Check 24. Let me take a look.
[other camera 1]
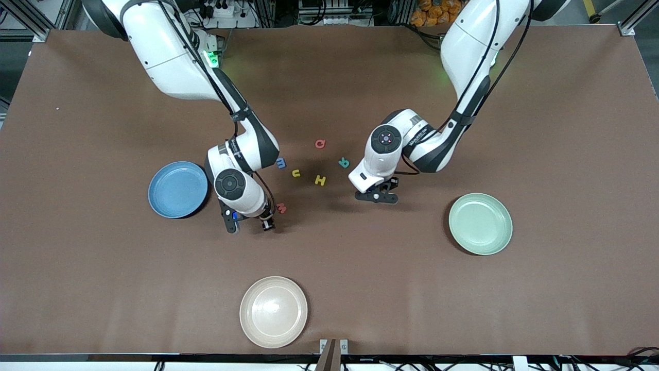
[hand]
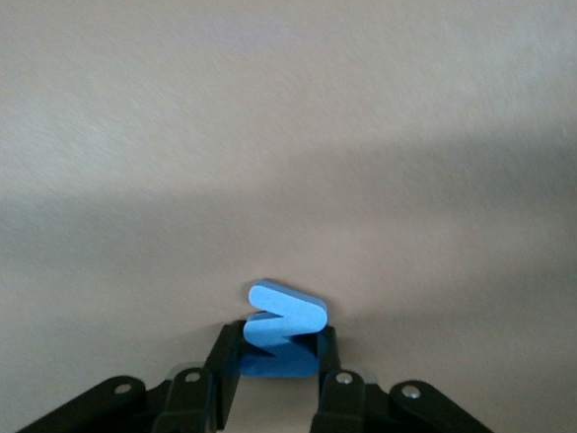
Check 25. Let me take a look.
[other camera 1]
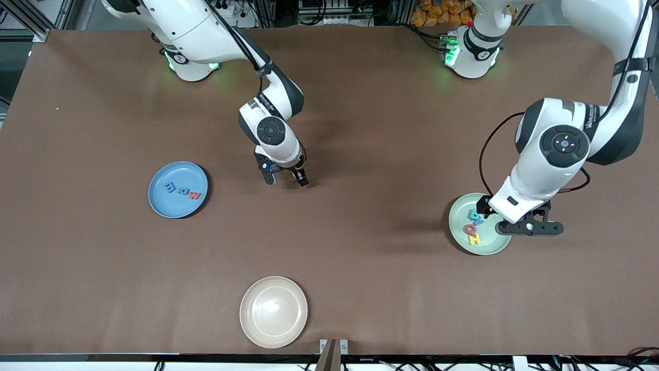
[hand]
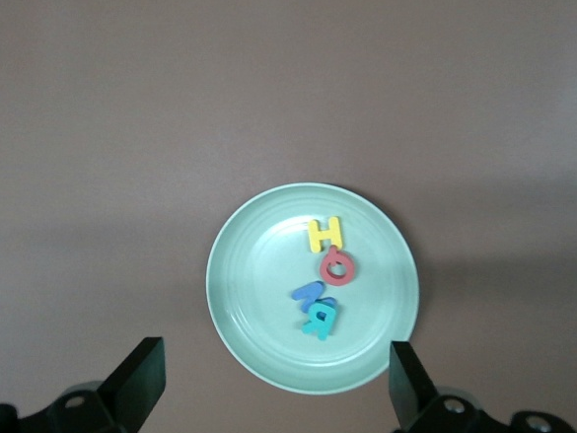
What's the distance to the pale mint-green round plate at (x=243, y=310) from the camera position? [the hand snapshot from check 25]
15.2 inches.
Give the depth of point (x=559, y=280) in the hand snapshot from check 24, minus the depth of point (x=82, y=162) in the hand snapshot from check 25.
-10.8 inches.
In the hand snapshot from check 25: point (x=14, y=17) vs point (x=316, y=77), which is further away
Point (x=14, y=17).
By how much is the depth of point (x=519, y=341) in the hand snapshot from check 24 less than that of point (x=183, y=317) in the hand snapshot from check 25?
10.1 inches.
